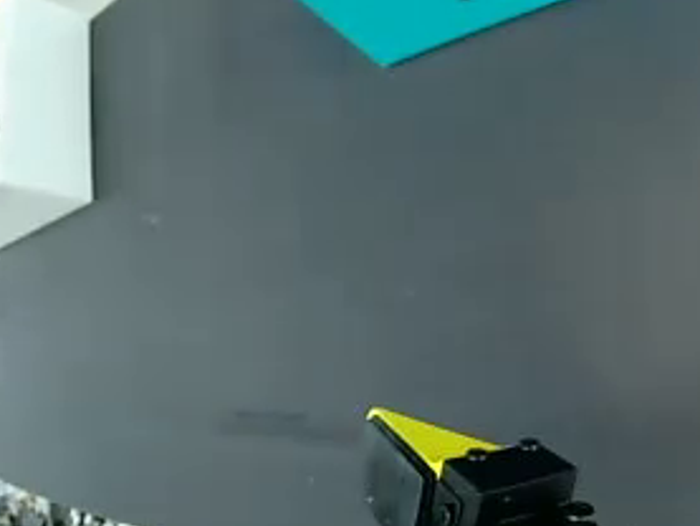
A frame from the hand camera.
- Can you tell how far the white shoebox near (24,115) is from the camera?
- 537 mm
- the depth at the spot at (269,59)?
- 503 mm
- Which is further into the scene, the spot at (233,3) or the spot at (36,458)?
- The spot at (36,458)
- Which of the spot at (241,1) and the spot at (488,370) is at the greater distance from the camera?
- The spot at (241,1)
